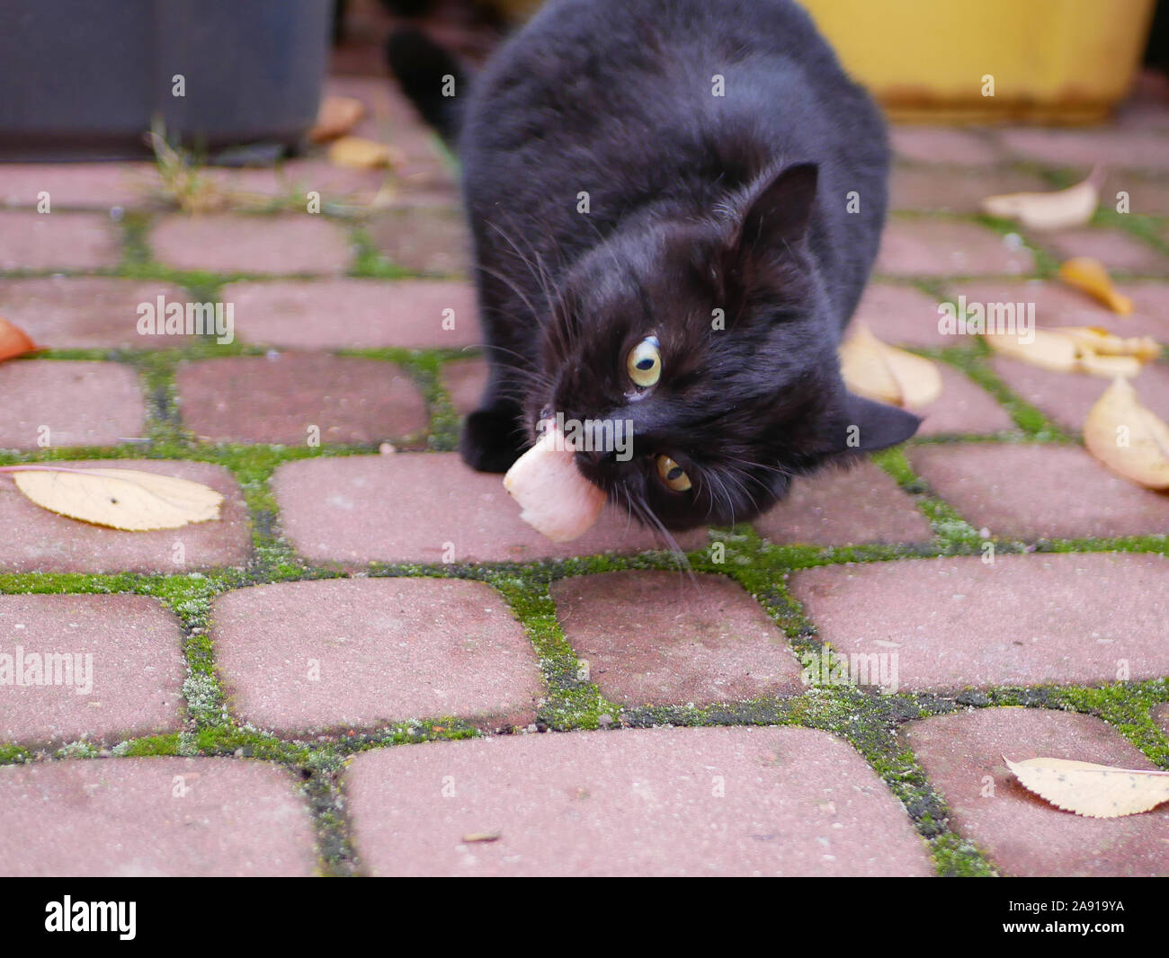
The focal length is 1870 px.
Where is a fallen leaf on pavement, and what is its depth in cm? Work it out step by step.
Location: (1079, 350)
Opposite edges: (988, 342), (1158, 354)
Size in the image = sqrt((1158 - 988)^2 + (354 - 342)^2) = 170 px
Physical size: about 8.1 cm
Distance = focal length * physical size / size in the image = 1870 * 8.1 / 170 = 89.1 cm
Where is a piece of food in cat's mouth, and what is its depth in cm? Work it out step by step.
Location: (553, 489)
Opposite edges: (534, 445), (575, 537)
Size in the image = sqrt((575 - 534)^2 + (537 - 445)^2) = 101 px
Physical size: about 3.6 cm
Distance = focal length * physical size / size in the image = 1870 * 3.6 / 101 = 66.7 cm
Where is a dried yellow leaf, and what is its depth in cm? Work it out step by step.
Location: (118, 497)
Opposite edges: (18, 485), (218, 509)
Size in the image = sqrt((218 - 18)^2 + (509 - 485)^2) = 201 px
Physical size: about 7.3 cm
Distance = focal length * physical size / size in the image = 1870 * 7.3 / 201 = 67.9 cm
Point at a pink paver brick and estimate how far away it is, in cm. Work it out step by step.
Location: (629, 807)
Opposite edges: (349, 802), (900, 807)
Size in the image = sqrt((900 - 349)^2 + (807 - 802)^2) = 551 px
Physical size: about 16.6 cm
Distance = focal length * physical size / size in the image = 1870 * 16.6 / 551 = 56.3 cm
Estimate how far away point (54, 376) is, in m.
0.76
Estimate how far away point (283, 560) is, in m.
0.66
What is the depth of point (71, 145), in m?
0.99
